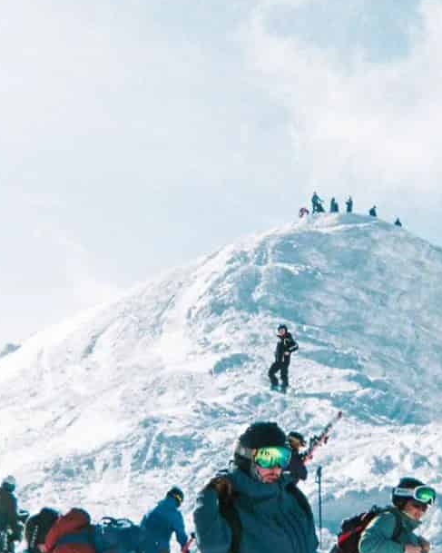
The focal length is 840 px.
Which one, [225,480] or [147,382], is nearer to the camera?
[225,480]

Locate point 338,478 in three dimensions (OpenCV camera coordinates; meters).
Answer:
(2.64, 4.56, 18.54)

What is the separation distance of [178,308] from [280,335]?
58.7ft

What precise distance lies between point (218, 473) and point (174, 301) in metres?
40.6

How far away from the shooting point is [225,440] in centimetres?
2128

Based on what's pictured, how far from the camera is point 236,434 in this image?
22.0m

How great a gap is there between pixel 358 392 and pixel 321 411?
12.2ft

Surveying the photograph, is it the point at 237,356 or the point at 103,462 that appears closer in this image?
the point at 103,462

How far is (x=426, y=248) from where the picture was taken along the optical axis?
2217 inches

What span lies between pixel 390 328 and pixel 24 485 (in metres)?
27.1

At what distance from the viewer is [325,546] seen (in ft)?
48.0

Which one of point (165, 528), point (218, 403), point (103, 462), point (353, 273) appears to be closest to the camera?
point (165, 528)

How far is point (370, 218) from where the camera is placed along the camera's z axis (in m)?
59.4

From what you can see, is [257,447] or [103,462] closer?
[257,447]

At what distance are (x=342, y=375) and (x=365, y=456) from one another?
10.0 metres

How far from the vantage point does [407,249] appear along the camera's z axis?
55.1 metres

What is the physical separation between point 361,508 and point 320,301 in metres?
27.3

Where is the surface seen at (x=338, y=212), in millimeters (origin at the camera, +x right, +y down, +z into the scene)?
(8407, -4442, 60832)

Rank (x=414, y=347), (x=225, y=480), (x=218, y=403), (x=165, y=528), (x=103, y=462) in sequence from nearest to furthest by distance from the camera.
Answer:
(x=225, y=480), (x=165, y=528), (x=103, y=462), (x=218, y=403), (x=414, y=347)

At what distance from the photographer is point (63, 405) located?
100ft

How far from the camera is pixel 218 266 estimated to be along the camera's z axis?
48.3 meters

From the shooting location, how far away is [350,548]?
5595 millimetres

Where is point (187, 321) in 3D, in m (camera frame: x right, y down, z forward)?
(-1.58, 2.22, 40.37)
